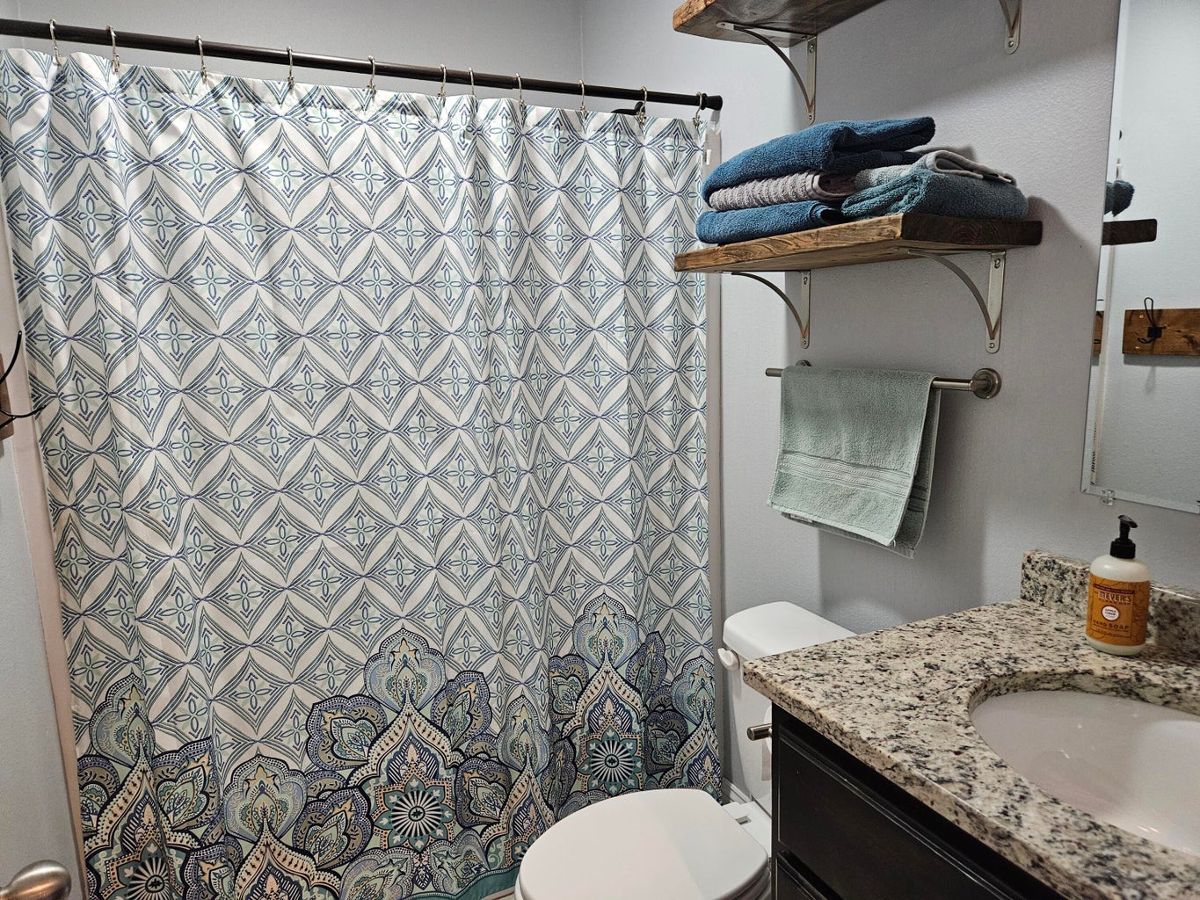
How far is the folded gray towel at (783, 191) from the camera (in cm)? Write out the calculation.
Endpoints: (709, 196), (855, 185)
Real span ≈ 26.1 cm
Span in pixels = √((855 - 709)² + (196 - 185)²) = 146 px
Focal length ≈ 800 px
Distance = focal length × real span / span in pixels = 800 × 26.1 / 146 = 143.0 cm
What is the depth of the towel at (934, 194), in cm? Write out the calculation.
Endpoints: (840, 205), (1029, 205)
Real span ≈ 27.8 cm
Span in pixels = 1029 - 840 = 189 px
Distance = focal length × real span / span in pixels = 800 × 27.8 / 189 = 117.7 cm
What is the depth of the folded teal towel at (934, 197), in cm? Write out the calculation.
Endpoints: (842, 203), (1028, 203)
Real span ≈ 27.5 cm
Span in pixels = 1028 - 842 = 186 px
Distance = focal length × real span / span in pixels = 800 × 27.5 / 186 = 118.3 cm
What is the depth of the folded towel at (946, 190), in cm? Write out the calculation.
Endpoints: (840, 205), (1029, 205)
Real span ≈ 27.8 cm
Span in pixels = 1029 - 840 = 189 px
Distance = focal length × real span / span in pixels = 800 × 27.8 / 189 = 117.7 cm
